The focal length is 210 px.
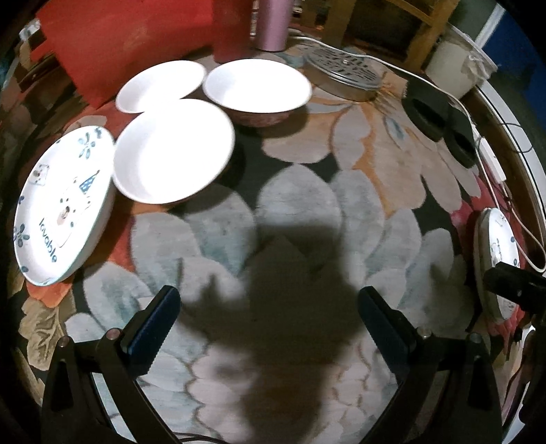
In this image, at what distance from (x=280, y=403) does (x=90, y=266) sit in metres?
0.219

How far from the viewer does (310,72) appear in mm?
266

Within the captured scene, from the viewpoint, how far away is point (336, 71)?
0.246m

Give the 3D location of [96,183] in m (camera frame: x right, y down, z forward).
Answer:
(-0.190, -0.043, 0.169)

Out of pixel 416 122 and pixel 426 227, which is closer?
pixel 426 227

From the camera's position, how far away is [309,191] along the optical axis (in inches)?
8.16

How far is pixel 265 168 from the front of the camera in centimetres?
21.0

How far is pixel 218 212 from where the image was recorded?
0.187 meters

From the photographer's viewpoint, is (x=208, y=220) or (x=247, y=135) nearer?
(x=208, y=220)

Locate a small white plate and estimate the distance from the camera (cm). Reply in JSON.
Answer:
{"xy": [162, 84], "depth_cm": 20.7}

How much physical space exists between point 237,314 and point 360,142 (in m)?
0.242

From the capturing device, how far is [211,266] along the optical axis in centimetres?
17.0

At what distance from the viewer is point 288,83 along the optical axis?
212 millimetres

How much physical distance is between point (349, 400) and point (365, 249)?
152 mm

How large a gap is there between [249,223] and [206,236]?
4.0 cm

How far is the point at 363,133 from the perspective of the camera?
25.2 centimetres

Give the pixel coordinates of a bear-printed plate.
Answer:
[61,211]

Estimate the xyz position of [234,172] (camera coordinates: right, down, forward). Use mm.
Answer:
(-38, -48, 203)

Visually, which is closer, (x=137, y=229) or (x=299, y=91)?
(x=137, y=229)
